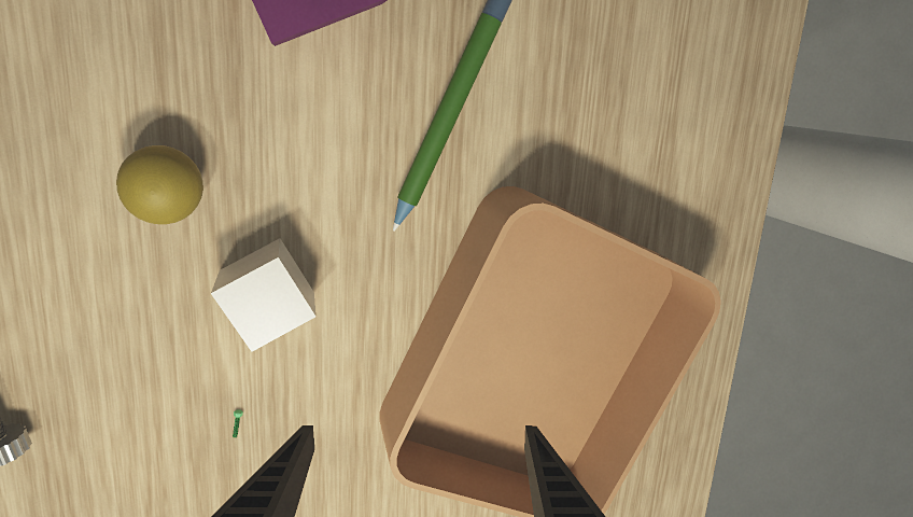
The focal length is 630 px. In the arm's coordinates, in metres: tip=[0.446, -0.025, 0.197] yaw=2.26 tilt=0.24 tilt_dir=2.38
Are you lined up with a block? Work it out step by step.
Block: pixel (264, 294)
Where the gripper would land: (353, 234)
Error right in the image ≈ -0.049 m
Error up in the image ≈ -0.019 m
Image right, in the arm's axes = (cos(yaw), sin(yaw)) = (cos(2.26), sin(2.26)) = (-0.636, 0.772)
Image up, in the arm's axes = (-sin(yaw), cos(yaw)) = (-0.772, -0.636)
Move = error right × image right + error up × image up = -0.049 × (-0.636, 0.772) + (-0.019) × (-0.772, -0.636) = (0.046, -0.026) m
New position = tip + move = (0.446, -0.025) + (0.046, -0.026) = (0.492, -0.051) m
Length of the move = √(0.046² + (-0.026)²) = 0.053 m
Lined up (within 0.02 m)? 0.053 ≥ 0.02, so no
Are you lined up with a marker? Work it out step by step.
Marker: pixel (450, 107)
Where the gripper would land: (353, 234)
Error right in the image ≈ 0.056 m
Error up in the image ≈ 0.073 m
Image right, in the arm's axes = (cos(yaw), sin(yaw)) = (cos(2.26), sin(2.26)) = (-0.636, 0.772)
Image up, in the arm's axes = (-sin(yaw), cos(yaw)) = (-0.772, -0.636)
Move = error right × image right + error up × image up = 0.056 × (-0.636, 0.772) + 0.073 × (-0.772, -0.636) = (-0.092, -0.003) m
New position = tip + move = (0.446, -0.025) + (-0.092, -0.003) = (0.354, -0.028) m
Length of the move = √((-0.092)² + (-0.003)²) = 0.092 m
Lined up (within 0.02 m)? 0.092 ≥ 0.02, so no
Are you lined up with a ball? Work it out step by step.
Ball: pixel (159, 184)
Where the gripper would land: (353, 234)
Error right in the image ≈ -0.092 m
Error up in the image ≈ 0.041 m
Image right, in the arm's axes = (cos(yaw), sin(yaw)) = (cos(2.26), sin(2.26)) = (-0.636, 0.772)
Image up, in the arm's axes = (-sin(yaw), cos(yaw)) = (-0.772, -0.636)
Move = error right × image right + error up × image up = -0.092 × (-0.636, 0.772) + 0.041 × (-0.772, -0.636) = (0.027, -0.097) m
New position = tip + move = (0.446, -0.025) + (0.027, -0.097) = (0.473, -0.122) m
Length of the move = √(0.027² + (-0.097)²) = 0.101 m
Lined up (within 0.02 m)? 0.101 ≥ 0.02, so no
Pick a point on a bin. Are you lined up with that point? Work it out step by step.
Bin: pixel (542, 355)
Where the gripper would land: (353, 234)
Error right in the image ≈ 0.122 m
Error up in the image ≈ -0.091 m
Image right, in the arm's axes = (cos(yaw), sin(yaw)) = (cos(2.26), sin(2.26)) = (-0.636, 0.772)
Image up, in the arm's axes = (-sin(yaw), cos(yaw)) = (-0.772, -0.636)
Move = error right × image right + error up × image up = 0.122 × (-0.636, 0.772) + (-0.091) × (-0.772, -0.636) = (-0.007, 0.152) m
New position = tip + move = (0.446, -0.025) + (-0.007, 0.152) = (0.439, 0.127) m
Length of the move = √((-0.007)² + 0.152²) = 0.152 m
Lined up (within 0.02 m)? 0.152 ≥ 0.02, so no
